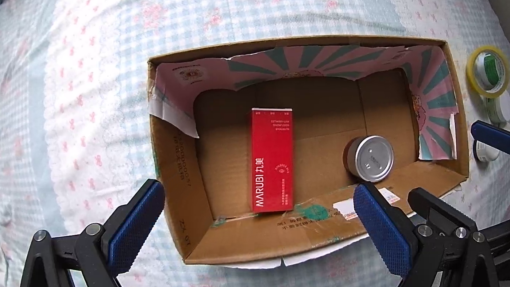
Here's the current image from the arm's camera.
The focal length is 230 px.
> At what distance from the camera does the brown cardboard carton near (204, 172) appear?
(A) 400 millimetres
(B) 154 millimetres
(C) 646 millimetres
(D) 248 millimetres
(D)
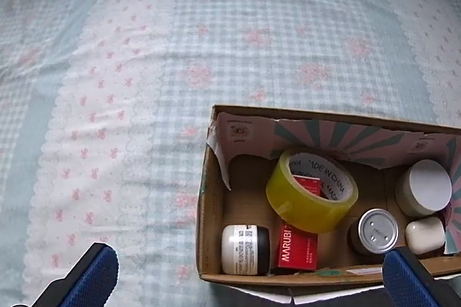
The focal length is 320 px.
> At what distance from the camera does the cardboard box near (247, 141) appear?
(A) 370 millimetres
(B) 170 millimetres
(A)
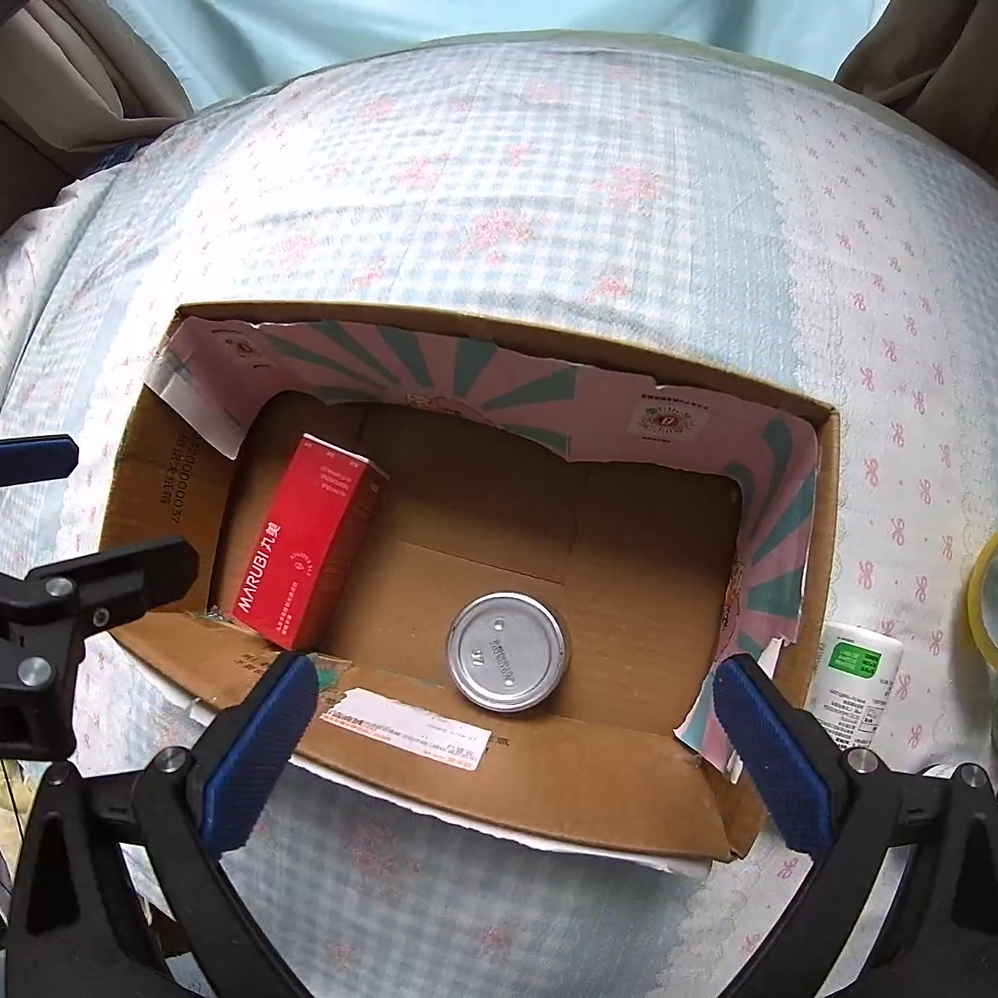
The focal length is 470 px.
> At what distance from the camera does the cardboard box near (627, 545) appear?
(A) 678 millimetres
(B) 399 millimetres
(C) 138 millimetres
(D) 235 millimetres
(D)
